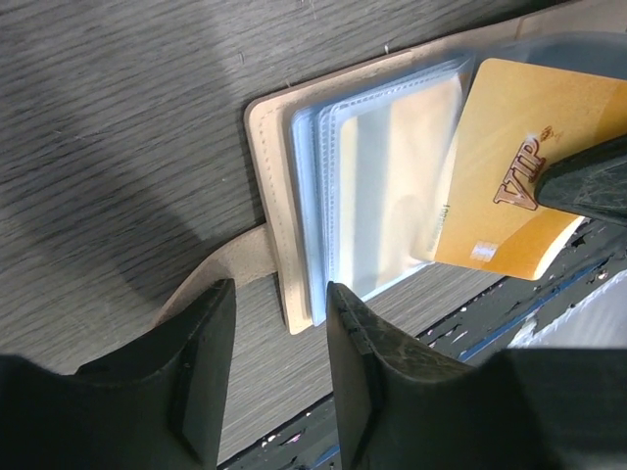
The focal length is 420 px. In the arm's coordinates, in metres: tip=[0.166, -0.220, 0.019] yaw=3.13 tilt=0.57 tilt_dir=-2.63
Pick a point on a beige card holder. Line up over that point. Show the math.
Beige card holder: pixel (266, 250)
Spot straight below the gripper: (266, 275)
Offset right in the image ≈ 0.000 m
Offset up in the image ≈ 0.012 m
Image right, in the arm's axes = (cos(yaw), sin(yaw)) = (cos(3.13), sin(3.13)) = (-1.000, 0.012)
Image up, in the arm's axes = (-sin(yaw), cos(yaw)) = (-0.012, -1.000)
Move = offset right · image right + offset up · image up = 0.000 · (-1.000, 0.012) + 0.012 · (-0.012, -1.000) = (0.000, -0.012) m
Target = tip + move = (0.166, -0.220) + (0.000, -0.012) = (0.166, -0.232) m
Distance to move = √(0.000² + (-0.012)²) = 0.012 m
Lined up already (within 0.02 m)? 0.012 < 0.02, so yes
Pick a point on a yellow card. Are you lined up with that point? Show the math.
Yellow card: pixel (544, 112)
Spot straight below the gripper: (266, 275)
Offset right in the image ≈ 0.086 m
Offset up in the image ≈ 0.056 m
Image right, in the arm's axes = (cos(yaw), sin(yaw)) = (cos(3.13), sin(3.13)) = (-1.000, 0.012)
Image up, in the arm's axes = (-sin(yaw), cos(yaw)) = (-0.012, -1.000)
Move = offset right · image right + offset up · image up = 0.086 · (-1.000, 0.012) + 0.056 · (-0.012, -1.000) = (-0.087, -0.055) m
Target = tip + move = (0.166, -0.220) + (-0.087, -0.055) = (0.079, -0.275) m
Distance to move = √((-0.087)² + (-0.055)²) = 0.103 m
Lined up (within 0.02 m)? 0.103 ≥ 0.02, so no
